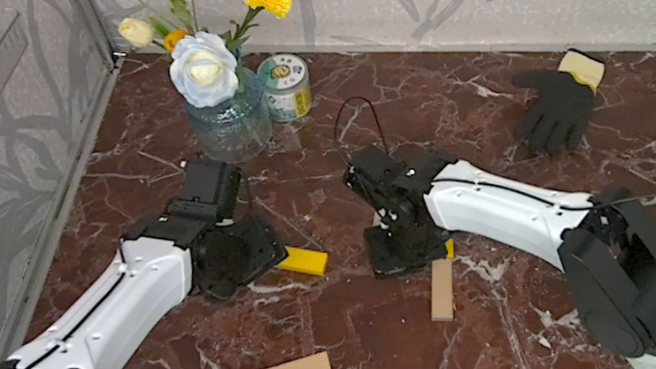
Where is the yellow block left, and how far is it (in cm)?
(304, 261), 95.1 cm
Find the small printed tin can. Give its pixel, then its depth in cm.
(284, 80), 107.7 cm
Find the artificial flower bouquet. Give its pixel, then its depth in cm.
(205, 72), 75.6 cm
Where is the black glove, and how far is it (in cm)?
(558, 104), 115.7 cm
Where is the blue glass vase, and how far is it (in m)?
(224, 134), 1.088 m
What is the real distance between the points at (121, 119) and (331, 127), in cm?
36.8
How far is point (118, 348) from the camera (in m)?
0.502
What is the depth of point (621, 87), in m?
1.188
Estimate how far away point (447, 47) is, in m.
1.259
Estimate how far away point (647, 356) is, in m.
0.567
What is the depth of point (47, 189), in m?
1.080
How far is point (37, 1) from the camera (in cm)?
105.0
